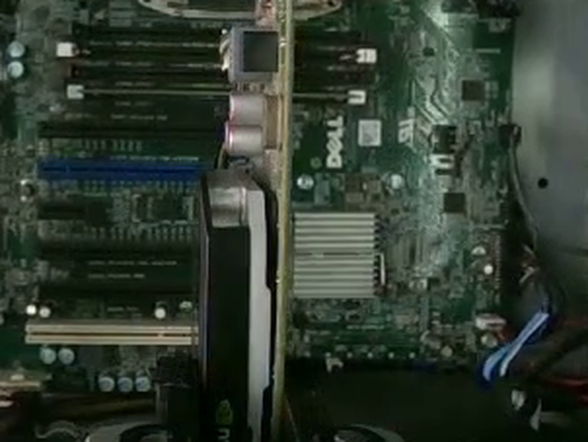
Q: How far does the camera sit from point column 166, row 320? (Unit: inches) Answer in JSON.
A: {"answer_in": 15.5}
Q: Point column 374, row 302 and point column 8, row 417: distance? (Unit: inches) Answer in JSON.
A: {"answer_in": 7.5}
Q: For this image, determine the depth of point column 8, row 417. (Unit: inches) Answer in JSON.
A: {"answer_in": 12.8}
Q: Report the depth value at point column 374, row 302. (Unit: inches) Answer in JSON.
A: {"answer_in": 16.3}
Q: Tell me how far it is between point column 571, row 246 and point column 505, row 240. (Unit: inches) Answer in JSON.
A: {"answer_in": 1.7}
